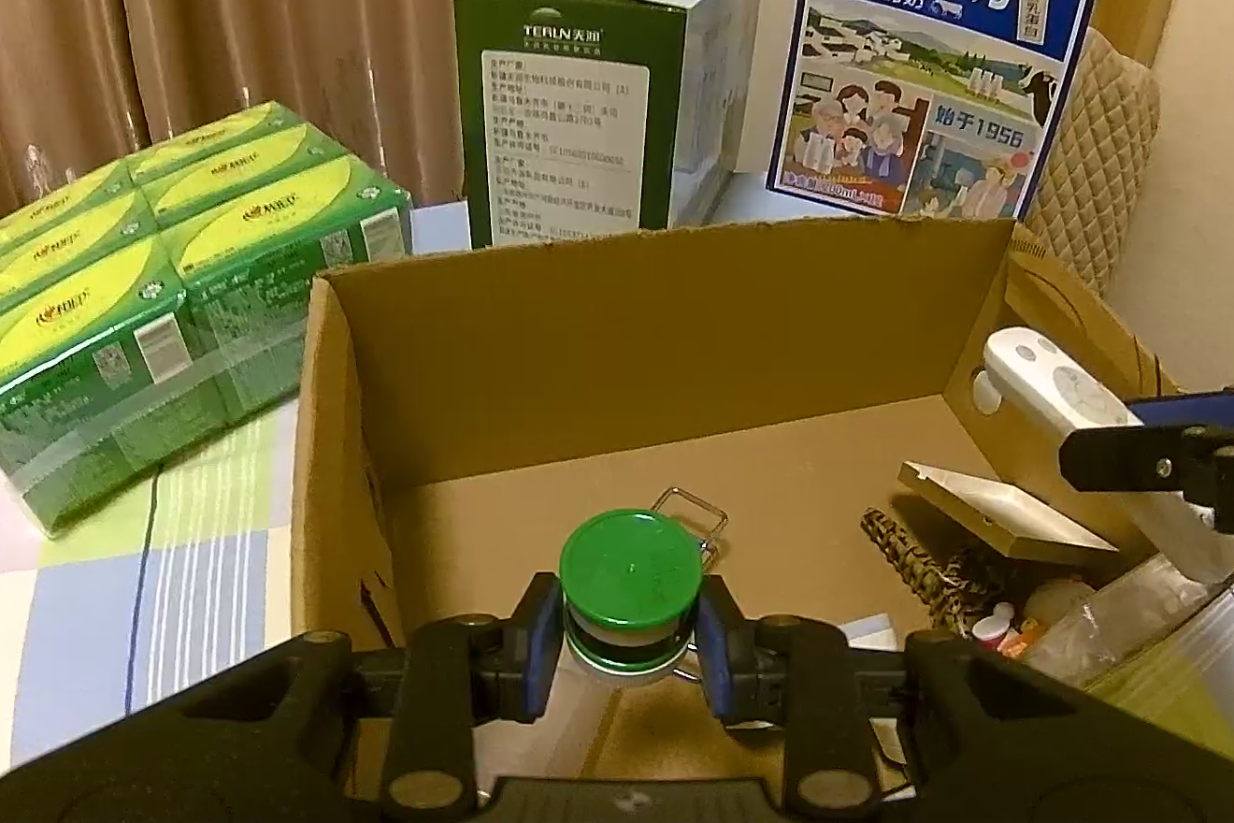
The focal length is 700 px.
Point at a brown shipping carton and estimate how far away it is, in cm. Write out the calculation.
Pixel: (450, 472)
Endpoints: (718, 227), (729, 585)
Size in the image = sqrt((729 - 718)^2 + (585 - 227)^2) = 358 px
Physical size: about 15.7 cm
Depth = focal length * physical size / size in the image = 700 * 15.7 / 358 = 30.7 cm
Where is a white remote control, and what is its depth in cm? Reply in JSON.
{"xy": [1025, 371], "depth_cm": 20.0}
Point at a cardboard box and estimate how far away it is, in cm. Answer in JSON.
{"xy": [605, 64], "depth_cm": 31.4}
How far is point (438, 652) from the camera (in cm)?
9.5
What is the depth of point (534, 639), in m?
0.116
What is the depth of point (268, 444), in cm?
34.2
